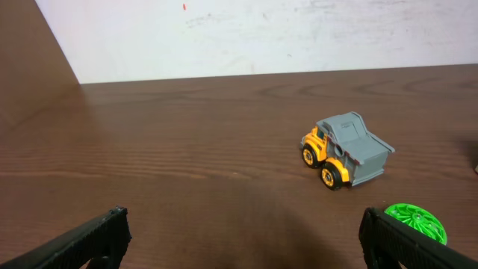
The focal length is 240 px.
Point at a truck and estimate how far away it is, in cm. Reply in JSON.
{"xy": [344, 150], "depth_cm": 26.6}
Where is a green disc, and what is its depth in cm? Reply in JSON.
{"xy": [412, 215], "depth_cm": 23.2}
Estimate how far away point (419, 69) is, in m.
0.542
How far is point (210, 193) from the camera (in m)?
0.314
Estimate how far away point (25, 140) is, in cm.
46.6
